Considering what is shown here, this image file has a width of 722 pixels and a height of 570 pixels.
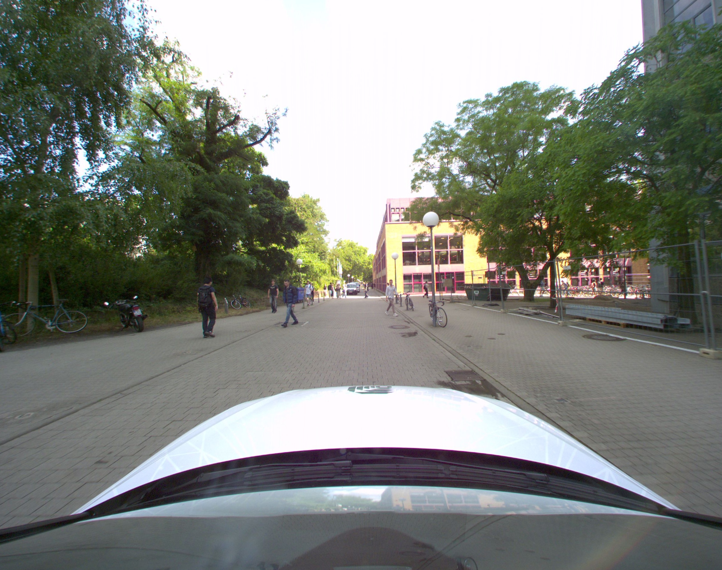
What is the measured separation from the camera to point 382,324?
10.7 m

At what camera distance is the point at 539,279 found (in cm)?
2011

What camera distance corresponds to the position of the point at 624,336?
6.50 m

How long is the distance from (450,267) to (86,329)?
32.6 metres

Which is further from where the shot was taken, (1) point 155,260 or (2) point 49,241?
(1) point 155,260

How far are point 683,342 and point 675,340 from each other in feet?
0.99

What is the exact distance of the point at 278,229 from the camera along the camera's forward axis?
19.1 metres

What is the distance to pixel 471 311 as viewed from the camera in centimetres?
1341

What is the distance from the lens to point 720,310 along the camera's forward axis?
11.0 meters

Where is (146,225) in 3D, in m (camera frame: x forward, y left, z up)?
(9.21, 7.48, 1.95)

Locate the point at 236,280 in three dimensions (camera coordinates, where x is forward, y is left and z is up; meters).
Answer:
(16.69, 8.00, 0.17)

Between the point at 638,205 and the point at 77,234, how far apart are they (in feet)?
46.6

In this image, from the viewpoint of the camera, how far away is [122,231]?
7.73m

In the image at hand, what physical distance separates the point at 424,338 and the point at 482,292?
12787mm

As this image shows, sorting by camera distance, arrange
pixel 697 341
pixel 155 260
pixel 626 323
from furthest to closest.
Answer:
pixel 155 260
pixel 626 323
pixel 697 341

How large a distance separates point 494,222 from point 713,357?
8.30 metres

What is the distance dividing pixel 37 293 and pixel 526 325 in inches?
627

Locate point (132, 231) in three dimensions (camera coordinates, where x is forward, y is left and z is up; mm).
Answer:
(8574, 7406, 1621)

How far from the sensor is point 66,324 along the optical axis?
325 inches

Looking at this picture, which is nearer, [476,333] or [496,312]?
[476,333]

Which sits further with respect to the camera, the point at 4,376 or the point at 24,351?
the point at 24,351

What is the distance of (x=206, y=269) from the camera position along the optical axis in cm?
1575

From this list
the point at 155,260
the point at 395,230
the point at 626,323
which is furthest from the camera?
the point at 395,230
